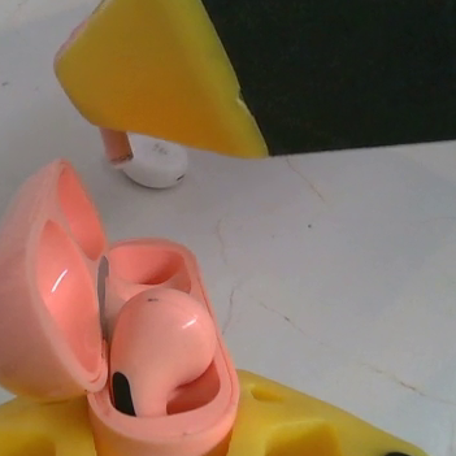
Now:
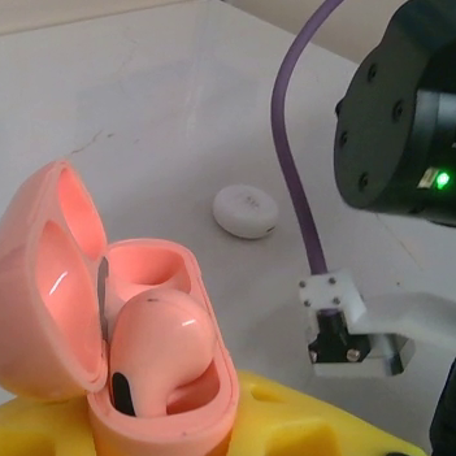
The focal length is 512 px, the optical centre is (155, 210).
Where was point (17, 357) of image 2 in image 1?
on the gripper
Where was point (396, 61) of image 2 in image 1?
moved
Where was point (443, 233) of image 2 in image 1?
[349, 174]
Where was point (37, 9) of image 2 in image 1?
out of view
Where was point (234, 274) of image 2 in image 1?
[145, 227]
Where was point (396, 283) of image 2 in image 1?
[306, 226]
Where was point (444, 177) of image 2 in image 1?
hidden
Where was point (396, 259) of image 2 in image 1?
[306, 202]
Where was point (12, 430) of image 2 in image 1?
on the gripper
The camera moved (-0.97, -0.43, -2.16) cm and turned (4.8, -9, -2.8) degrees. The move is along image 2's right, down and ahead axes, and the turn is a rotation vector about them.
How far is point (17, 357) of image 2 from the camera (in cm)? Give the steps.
In image 1: it moves with the camera, so can't triangulate
Depth by eye ≈ 6.1 cm
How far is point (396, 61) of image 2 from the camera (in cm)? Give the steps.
In image 1: it moved, so can't triangulate
Depth by eye ≈ 15.7 cm
